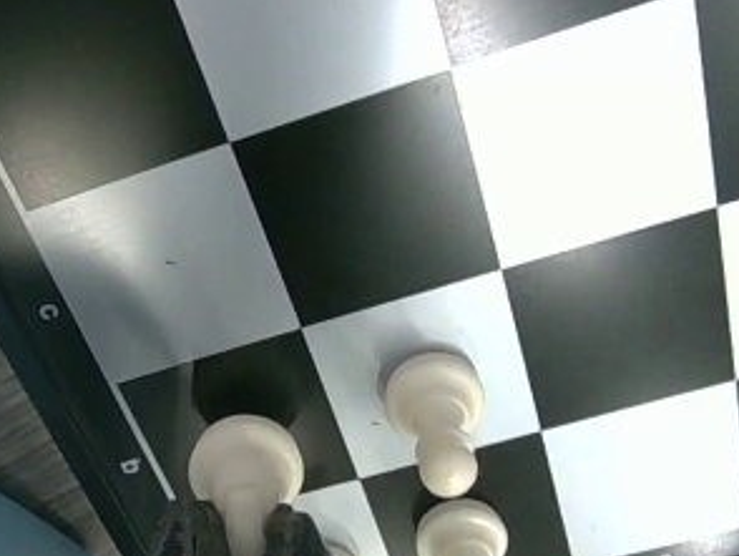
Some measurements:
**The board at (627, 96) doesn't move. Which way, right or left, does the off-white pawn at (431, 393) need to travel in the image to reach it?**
right

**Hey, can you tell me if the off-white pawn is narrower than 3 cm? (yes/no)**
yes

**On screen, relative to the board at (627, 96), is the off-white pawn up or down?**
down

